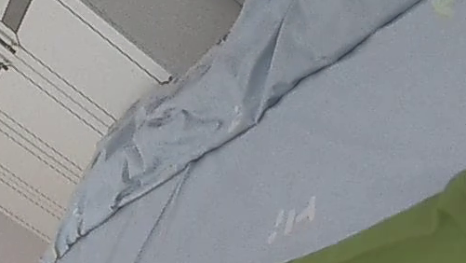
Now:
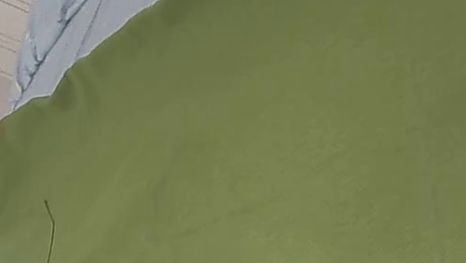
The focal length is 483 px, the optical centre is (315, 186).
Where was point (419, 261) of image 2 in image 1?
out of view
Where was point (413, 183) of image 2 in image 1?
out of view
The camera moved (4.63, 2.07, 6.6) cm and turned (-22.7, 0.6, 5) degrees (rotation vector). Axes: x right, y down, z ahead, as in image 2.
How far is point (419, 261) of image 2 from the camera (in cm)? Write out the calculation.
Same point in image 1: out of view, so can't triangulate
Depth by eye ≈ 10.0 cm
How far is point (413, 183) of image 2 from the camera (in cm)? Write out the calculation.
Same point in image 1: out of view, so can't triangulate
Depth by eye ≈ 10.6 cm
